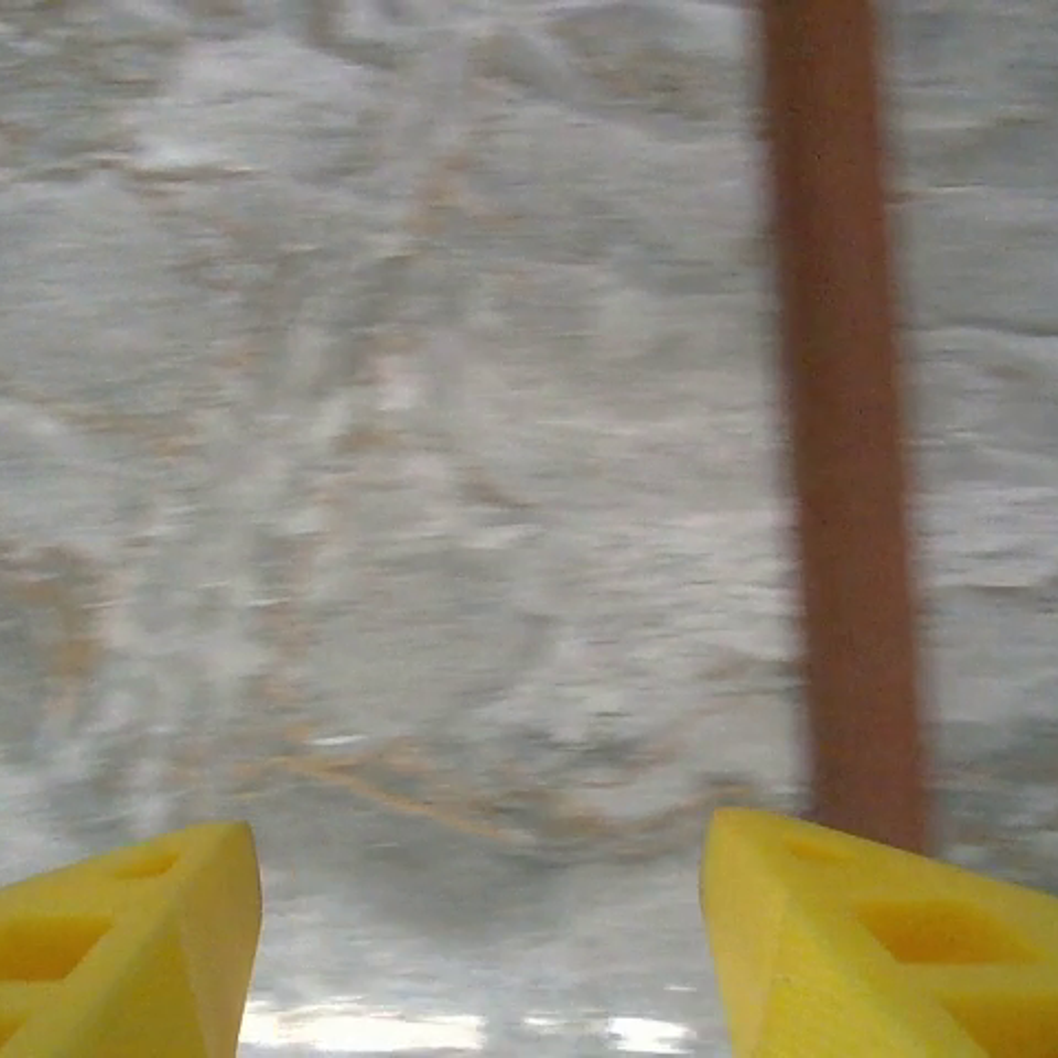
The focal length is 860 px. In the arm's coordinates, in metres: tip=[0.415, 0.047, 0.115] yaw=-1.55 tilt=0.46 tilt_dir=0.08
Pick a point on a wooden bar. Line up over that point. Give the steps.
Wooden bar: pixel (816, 42)
Spot straight below the gripper: (489, 695)
Error right in the image ≈ 0.074 m
Error up in the image ≈ 0.141 m
Image right, in the arm's axes = (cos(yaw), sin(yaw)) = (cos(-1.55), sin(-1.55)) = (0.021, -1.000)
Image up, in the arm's axes = (-sin(yaw), cos(yaw)) = (1.000, 0.021)
Move = error right * image right + error up * image up = 0.074 * (0.021, -1.000) + 0.141 * (1.000, 0.021) = (0.143, -0.071) m
Goal = tip + move = (0.415, 0.047) + (0.143, -0.071) = (0.558, -0.024) m
Distance to move = sqrt(0.143^2 + (-0.071)^2) = 0.160 m
Lined up to begin with (within 0.02 m)? 0.160 >= 0.02, so no
